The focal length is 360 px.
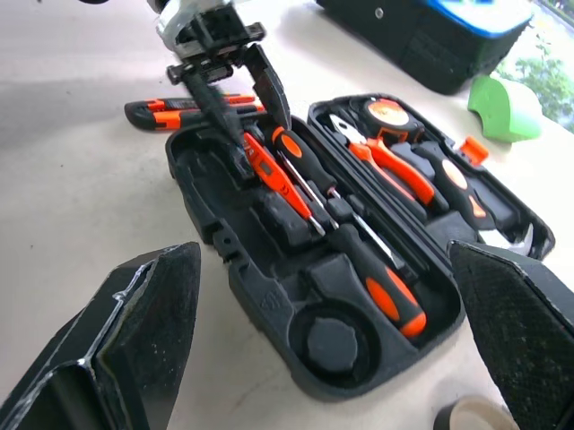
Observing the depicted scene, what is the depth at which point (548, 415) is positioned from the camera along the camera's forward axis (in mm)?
64

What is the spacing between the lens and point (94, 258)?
0.792 ft

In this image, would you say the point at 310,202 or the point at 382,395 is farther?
the point at 310,202

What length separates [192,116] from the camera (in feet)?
1.101

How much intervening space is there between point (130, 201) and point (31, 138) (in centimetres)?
11.1

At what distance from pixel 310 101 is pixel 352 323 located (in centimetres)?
28.1

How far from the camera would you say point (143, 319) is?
0.065 meters

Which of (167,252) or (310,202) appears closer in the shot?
(167,252)

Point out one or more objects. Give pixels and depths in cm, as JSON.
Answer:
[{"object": "open case", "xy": [270, 296], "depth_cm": 22.3}]

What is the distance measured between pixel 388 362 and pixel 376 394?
0.028m

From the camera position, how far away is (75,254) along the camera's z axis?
9.46 inches

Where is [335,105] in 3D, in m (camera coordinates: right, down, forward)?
(0.058, -0.118, 0.374)

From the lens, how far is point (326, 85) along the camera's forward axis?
1.491ft

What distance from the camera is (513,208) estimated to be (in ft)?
1.107

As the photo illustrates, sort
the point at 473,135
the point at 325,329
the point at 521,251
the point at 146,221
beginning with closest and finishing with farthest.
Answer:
1. the point at 325,329
2. the point at 146,221
3. the point at 521,251
4. the point at 473,135

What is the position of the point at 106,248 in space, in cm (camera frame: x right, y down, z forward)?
(-12.4, 2.3, 24.8)

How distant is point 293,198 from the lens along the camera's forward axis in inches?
11.19

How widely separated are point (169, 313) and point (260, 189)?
0.225 m
